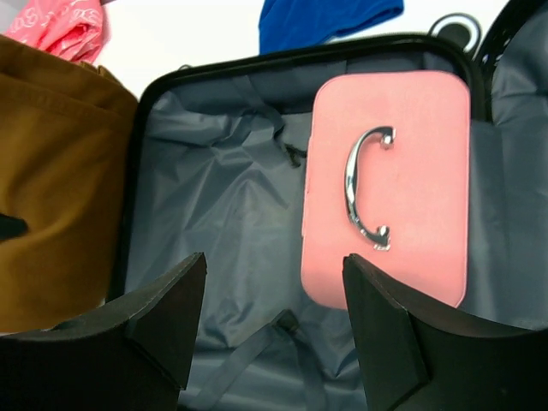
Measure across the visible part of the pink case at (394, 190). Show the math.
Physical size: about 12.3 cm
Edges: (304, 188), (467, 192)
Apparent size = sqrt((467 - 304)^2 + (192 - 188)^2) = 163 px
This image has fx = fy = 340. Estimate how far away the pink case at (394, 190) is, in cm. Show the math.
Depth = focal length * physical size / apparent size = 340 * 12.3 / 163 = 25.7 cm
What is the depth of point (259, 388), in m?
0.379
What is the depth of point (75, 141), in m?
0.344
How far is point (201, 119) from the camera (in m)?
0.494
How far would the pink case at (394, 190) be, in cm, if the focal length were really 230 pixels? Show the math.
Depth = focal length * physical size / apparent size = 230 * 12.3 / 163 = 17.4 cm
